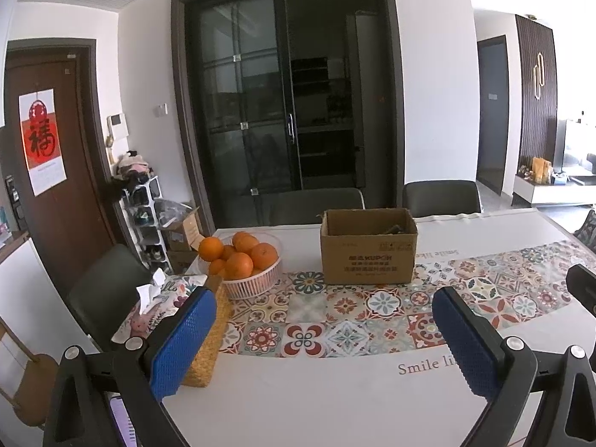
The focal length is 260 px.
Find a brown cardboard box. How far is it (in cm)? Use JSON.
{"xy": [368, 247], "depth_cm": 60.1}
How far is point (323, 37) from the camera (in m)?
1.57
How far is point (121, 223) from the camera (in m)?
1.59
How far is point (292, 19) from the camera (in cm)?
148.7
